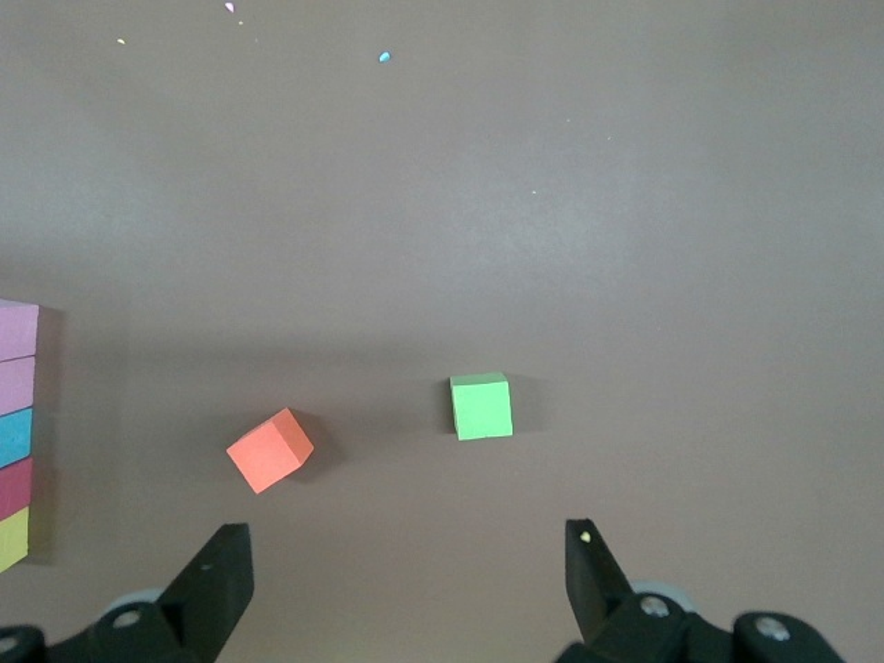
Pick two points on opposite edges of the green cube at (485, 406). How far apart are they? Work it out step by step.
True size: about 6.1 cm
Edges: (452, 409), (509, 404)
Size in the image = sqrt((509 - 452)^2 + (409 - 404)^2) = 57 px
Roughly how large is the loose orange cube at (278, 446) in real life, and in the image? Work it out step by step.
True size: about 7.9 cm
Edges: (241, 471), (303, 430)
Size in the image = sqrt((303 - 241)^2 + (471 - 430)^2) = 74 px
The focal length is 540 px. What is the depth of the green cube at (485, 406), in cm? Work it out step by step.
Depth = focal length * true size / size in the image = 540 * 6.1 / 57 = 57.8 cm
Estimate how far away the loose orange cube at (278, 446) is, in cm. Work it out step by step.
Depth = focal length * true size / size in the image = 540 * 7.9 / 74 = 57.6 cm
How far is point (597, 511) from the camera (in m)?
0.640
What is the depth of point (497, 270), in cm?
60.8
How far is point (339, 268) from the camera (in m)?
0.608
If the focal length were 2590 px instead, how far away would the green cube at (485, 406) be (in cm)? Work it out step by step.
Depth = focal length * true size / size in the image = 2590 * 6.1 / 57 = 277.2 cm
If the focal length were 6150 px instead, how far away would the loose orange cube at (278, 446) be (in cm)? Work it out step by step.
Depth = focal length * true size / size in the image = 6150 * 7.9 / 74 = 656.6 cm
